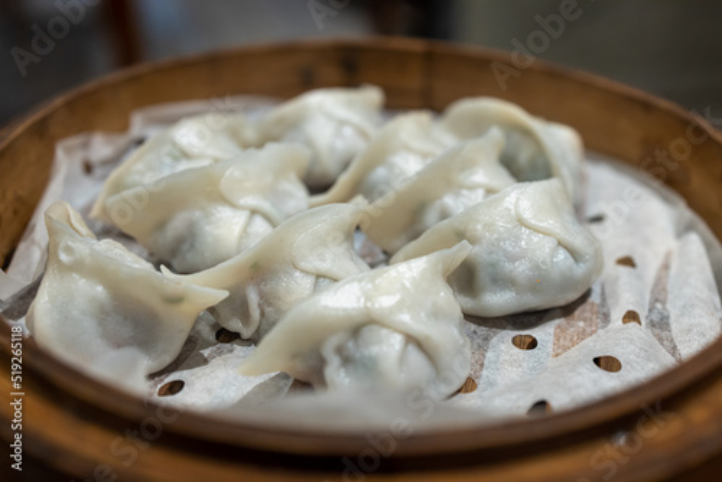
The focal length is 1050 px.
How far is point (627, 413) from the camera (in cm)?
27.3
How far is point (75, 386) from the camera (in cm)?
27.6
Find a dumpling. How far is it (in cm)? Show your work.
Pixel: (377, 331)
Opposite edges: (241, 365), (461, 313)
Span in pixels = sqrt((461 - 241)^2 + (365 - 313)^2) = 226 px
Actual span: about 6.8 cm
Distance from the camera = focal length * actual span / span in pixels = 1050 * 6.8 / 226 = 31.6 cm
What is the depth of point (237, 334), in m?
0.35
